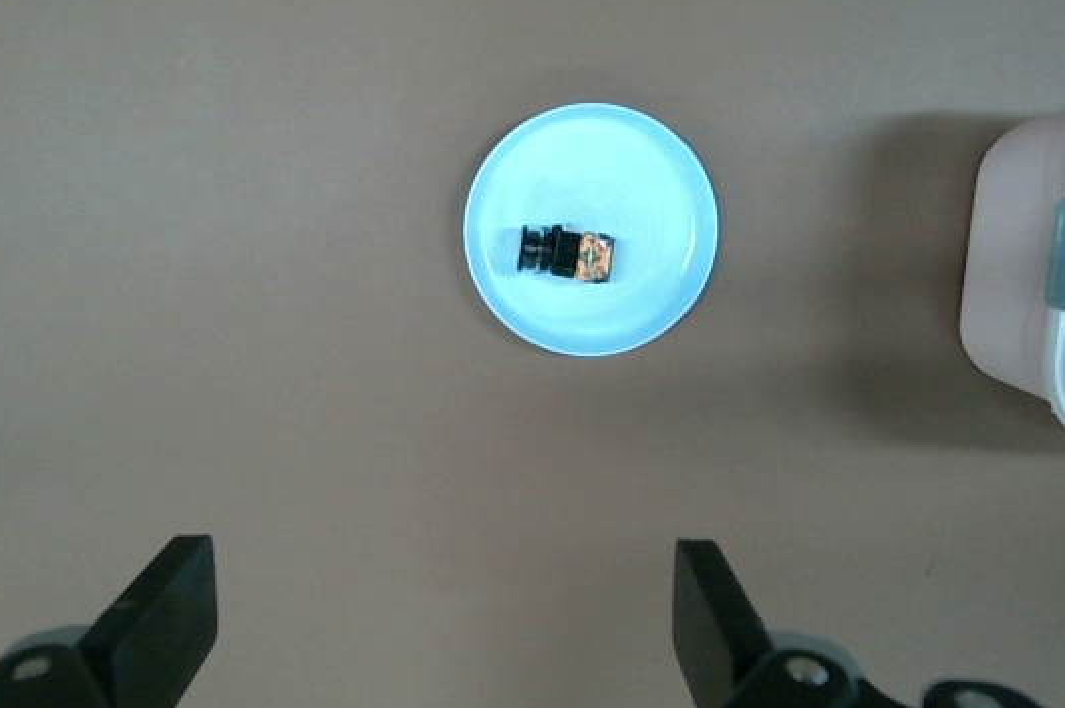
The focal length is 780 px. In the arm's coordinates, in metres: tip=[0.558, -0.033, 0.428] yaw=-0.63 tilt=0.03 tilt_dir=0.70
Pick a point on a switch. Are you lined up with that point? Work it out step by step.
Switch: pixel (570, 254)
Spot straight below the gripper: (477, 337)
Offset right in the picture ≈ 0.068 m
Offset up in the picture ≈ 0.062 m
Picture right, in the arm's axes = (cos(yaw), sin(yaw)) = (cos(-0.63), sin(-0.63)) = (0.808, -0.589)
Picture up, in the arm's axes = (-sin(yaw), cos(yaw)) = (0.589, 0.808)
Move = offset right × picture right + offset up × picture up = 0.068 × (0.808, -0.589) + 0.062 × (0.589, 0.808) = (0.091, 0.010) m
Target = tip + move = (0.558, -0.033) + (0.091, 0.010) = (0.649, -0.023) m
Distance to move = √(0.091² + 0.010²) = 0.092 m
Lined up (within 0.02 m)? 0.092 ≥ 0.02, so no
